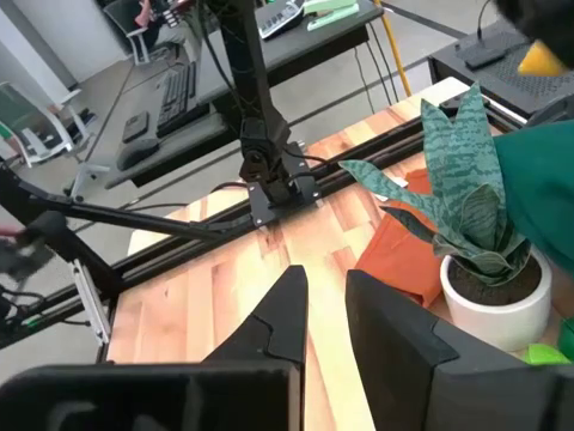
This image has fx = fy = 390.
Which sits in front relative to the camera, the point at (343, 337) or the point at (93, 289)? point at (343, 337)
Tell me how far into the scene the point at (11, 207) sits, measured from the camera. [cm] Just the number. 58.4
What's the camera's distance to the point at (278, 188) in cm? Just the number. 66.7
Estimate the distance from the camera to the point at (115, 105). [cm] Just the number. 415.9
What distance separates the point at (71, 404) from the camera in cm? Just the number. 3.4
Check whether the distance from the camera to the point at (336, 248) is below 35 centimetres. no
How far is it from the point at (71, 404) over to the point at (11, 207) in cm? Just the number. 68.3
